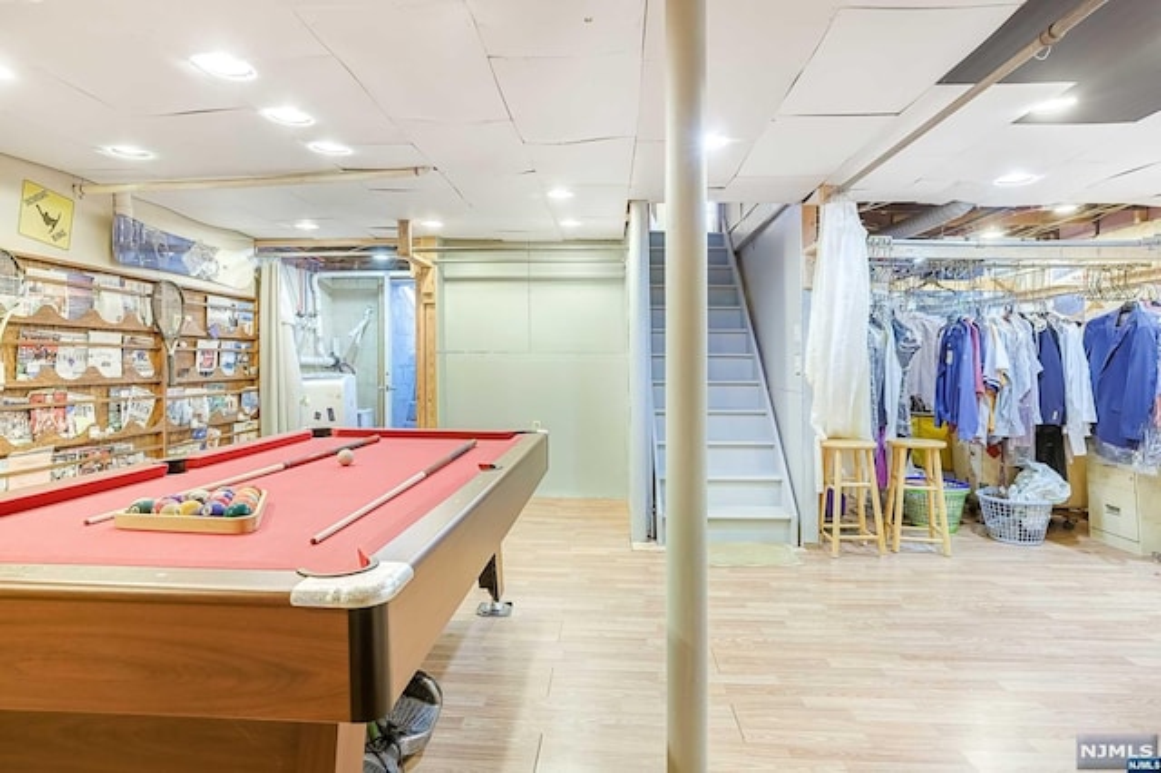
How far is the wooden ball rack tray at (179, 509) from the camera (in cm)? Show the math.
Opposite edges: (115, 515), (263, 515)
Actual span: about 34.1 cm
Span in pixels = 263 - 115 = 148 px
Focal length: about 590 px
Depth = focal length * actual span / span in pixels = 590 * 34.1 / 148 = 135.9 cm
